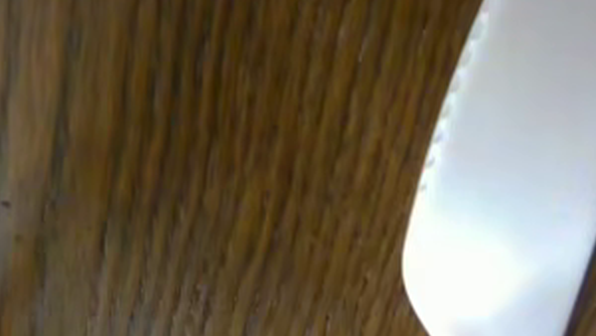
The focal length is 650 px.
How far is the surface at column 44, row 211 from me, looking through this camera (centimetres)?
About 8cm.

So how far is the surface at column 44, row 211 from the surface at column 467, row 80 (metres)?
About 0.05m.

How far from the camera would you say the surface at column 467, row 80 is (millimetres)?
About 79mm.

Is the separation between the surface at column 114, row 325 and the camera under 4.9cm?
No.

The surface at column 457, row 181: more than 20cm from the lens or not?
No.

